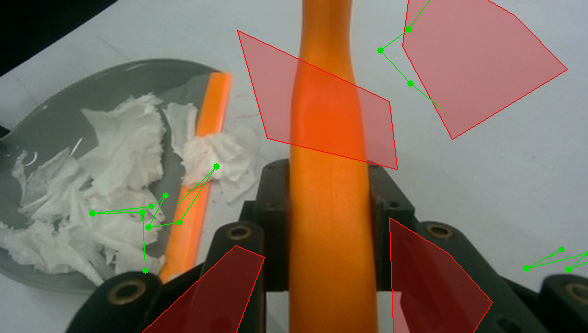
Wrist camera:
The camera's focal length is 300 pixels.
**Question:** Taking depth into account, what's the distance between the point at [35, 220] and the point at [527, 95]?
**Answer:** around 32.3 centimeters

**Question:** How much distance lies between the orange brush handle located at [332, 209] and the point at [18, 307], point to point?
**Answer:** around 21.5 centimeters

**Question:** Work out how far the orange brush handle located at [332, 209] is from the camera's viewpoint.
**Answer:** around 8.2 centimeters

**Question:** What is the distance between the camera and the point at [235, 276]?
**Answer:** around 5.7 centimeters

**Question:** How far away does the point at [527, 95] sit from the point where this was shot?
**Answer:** around 18.0 centimeters

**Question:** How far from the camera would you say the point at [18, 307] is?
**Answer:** around 18.1 centimeters

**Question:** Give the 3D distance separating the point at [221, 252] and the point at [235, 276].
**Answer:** around 0.9 centimeters

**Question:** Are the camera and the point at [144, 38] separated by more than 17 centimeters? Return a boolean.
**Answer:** true

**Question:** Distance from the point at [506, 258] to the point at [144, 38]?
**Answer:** around 35.4 centimeters

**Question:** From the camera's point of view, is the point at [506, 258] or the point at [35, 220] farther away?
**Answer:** the point at [35, 220]

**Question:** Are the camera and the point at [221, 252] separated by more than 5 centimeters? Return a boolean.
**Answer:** true

